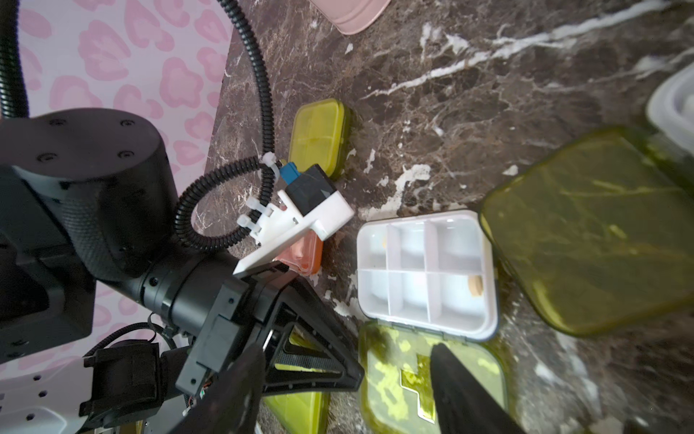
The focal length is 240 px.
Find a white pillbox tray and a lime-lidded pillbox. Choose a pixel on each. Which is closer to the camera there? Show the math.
White pillbox tray: pixel (420, 255), depth ≈ 15.5 cm
Lime-lidded pillbox: pixel (321, 121), depth ≈ 22.8 cm
Compare the depths: 15.5 < 22.8
Answer: white pillbox tray
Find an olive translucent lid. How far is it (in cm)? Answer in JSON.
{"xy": [589, 223], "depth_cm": 11.5}
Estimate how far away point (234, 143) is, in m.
0.422
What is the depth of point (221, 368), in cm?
13.3
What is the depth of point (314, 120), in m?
0.235
